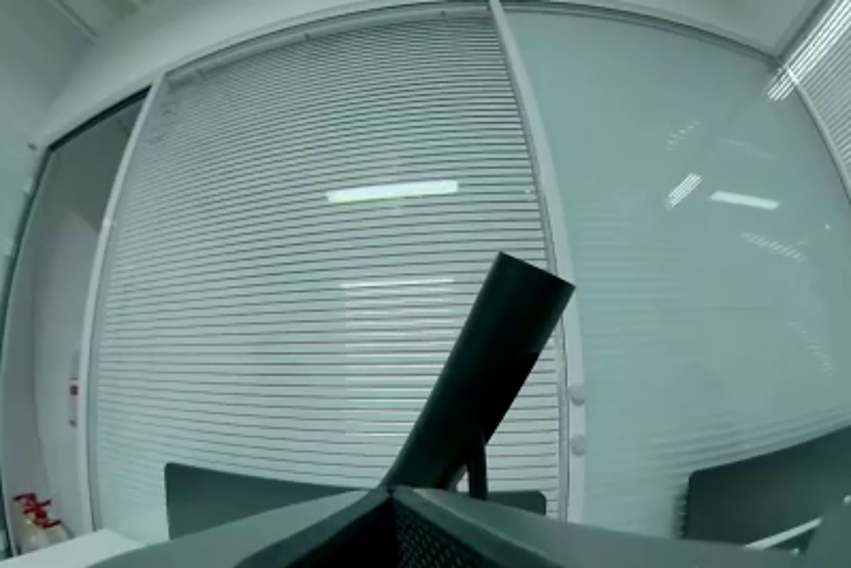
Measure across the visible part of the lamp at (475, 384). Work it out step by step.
True size ≈ 4.2 cm
Edges: (444, 368), (512, 403)
Size in the image = √((512 − 444)² + (403 − 368)²) = 76 px
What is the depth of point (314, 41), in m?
0.82
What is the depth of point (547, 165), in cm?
62.2
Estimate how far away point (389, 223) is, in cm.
67.1
